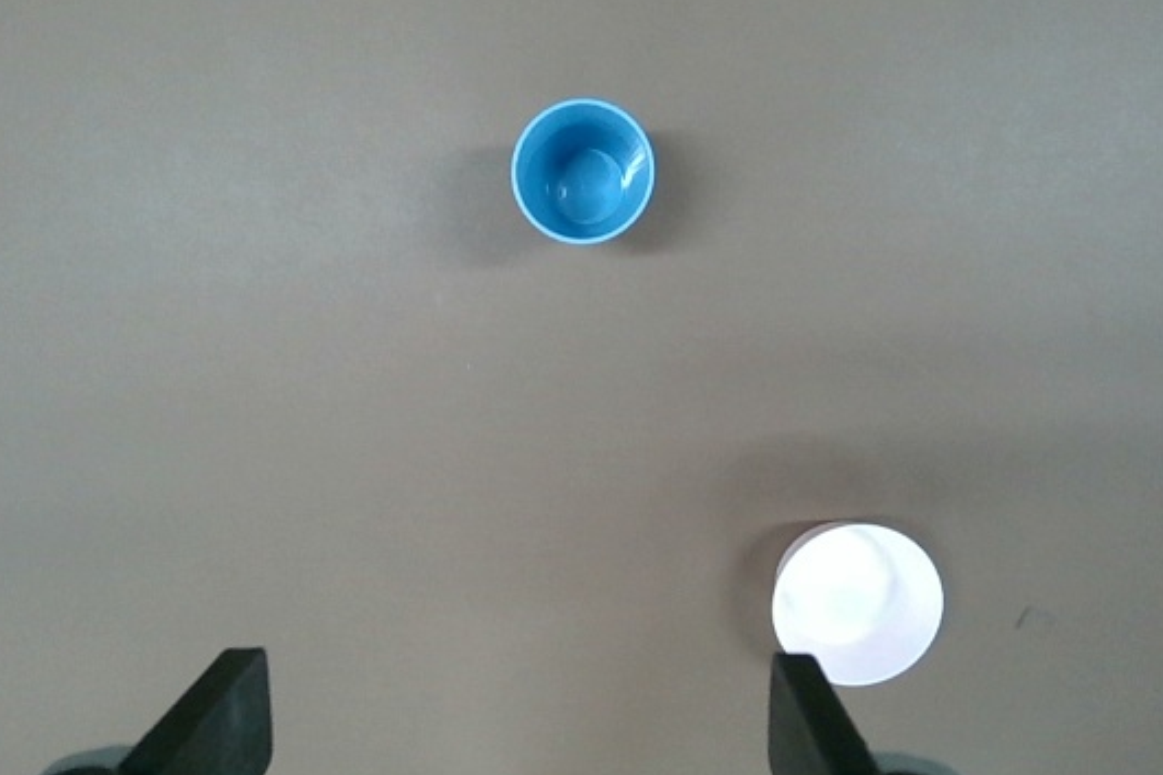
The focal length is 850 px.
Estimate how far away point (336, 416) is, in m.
0.624
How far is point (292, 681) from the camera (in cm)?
65.5
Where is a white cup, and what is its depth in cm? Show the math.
Location: (856, 607)
Edge pixels: (773, 604), (944, 604)
Size in pixels = 944 - 773 = 171 px
Physical size ≈ 12.1 cm
Depth = focal length * physical size / size in pixels = 850 * 12.1 / 171 = 60.1 cm
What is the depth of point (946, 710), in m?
0.646
